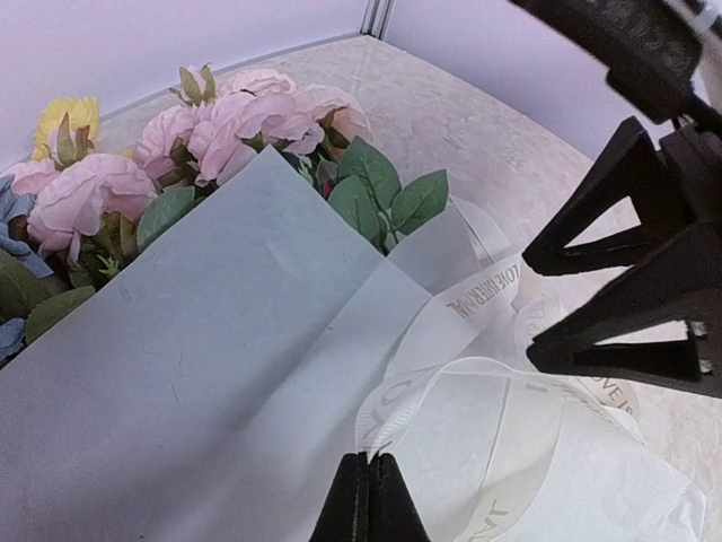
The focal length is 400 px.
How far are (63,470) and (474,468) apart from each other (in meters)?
0.155

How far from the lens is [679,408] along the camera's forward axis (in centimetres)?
23.3

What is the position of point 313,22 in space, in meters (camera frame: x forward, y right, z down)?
(0.478, -0.068, -0.348)

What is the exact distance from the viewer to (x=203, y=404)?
0.123 m

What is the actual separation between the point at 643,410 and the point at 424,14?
60.4 centimetres

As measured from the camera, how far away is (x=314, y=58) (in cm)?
43.6

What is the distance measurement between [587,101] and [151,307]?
1.906 feet

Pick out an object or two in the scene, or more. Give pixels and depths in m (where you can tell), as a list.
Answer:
- paper (191, 372): 0.127 m
- ribbon (494, 296)

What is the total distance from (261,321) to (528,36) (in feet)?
1.816

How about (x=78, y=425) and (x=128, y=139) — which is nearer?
(x=78, y=425)

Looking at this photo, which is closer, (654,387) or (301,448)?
(301,448)

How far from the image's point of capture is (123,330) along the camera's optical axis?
0.124 meters

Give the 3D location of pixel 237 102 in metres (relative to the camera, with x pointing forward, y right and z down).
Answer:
(0.195, -0.067, -0.092)

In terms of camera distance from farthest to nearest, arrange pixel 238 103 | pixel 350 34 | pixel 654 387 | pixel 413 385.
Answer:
pixel 350 34, pixel 654 387, pixel 238 103, pixel 413 385

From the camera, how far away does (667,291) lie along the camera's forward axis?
8.6 centimetres

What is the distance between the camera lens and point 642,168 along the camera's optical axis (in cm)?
12.1

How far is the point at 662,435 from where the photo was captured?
8.46 inches

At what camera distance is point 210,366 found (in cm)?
13.0
